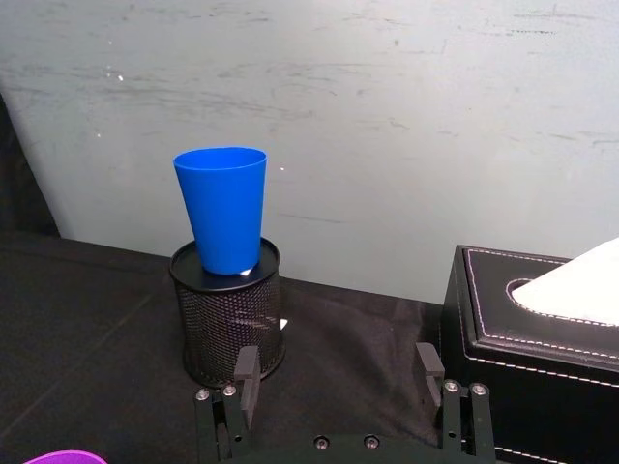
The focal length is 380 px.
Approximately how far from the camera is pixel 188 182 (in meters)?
0.241

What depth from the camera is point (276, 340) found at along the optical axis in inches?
12.34

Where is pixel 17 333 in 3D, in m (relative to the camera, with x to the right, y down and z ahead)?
(-0.273, 0.095, 0.353)

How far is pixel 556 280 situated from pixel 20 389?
405 mm

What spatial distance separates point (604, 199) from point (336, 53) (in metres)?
0.444

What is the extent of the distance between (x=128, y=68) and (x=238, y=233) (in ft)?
1.954

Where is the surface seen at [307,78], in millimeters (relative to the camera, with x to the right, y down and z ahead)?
(-3, -243, 599)

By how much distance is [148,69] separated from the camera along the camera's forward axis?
2.221 ft

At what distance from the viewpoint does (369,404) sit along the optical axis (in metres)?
0.289

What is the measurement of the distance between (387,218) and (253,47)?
356 mm

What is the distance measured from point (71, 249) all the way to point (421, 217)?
52.4 centimetres

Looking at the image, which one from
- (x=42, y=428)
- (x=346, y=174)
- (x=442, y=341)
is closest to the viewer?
(x=42, y=428)

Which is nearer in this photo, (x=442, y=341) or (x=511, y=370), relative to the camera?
(x=511, y=370)

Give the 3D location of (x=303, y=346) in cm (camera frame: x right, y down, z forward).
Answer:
(-0.5, 10.3, 34.4)

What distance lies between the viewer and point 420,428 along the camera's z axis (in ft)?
0.891

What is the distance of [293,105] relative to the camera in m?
0.624

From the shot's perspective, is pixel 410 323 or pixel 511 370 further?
pixel 410 323

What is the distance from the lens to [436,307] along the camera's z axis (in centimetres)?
39.9

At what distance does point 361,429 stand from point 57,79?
0.847 meters

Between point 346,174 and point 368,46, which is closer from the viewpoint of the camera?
point 368,46

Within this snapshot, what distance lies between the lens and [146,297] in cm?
40.8

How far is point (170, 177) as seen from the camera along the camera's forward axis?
76.7 centimetres

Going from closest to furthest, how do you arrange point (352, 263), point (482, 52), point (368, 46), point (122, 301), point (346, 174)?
point (122, 301) → point (482, 52) → point (368, 46) → point (346, 174) → point (352, 263)
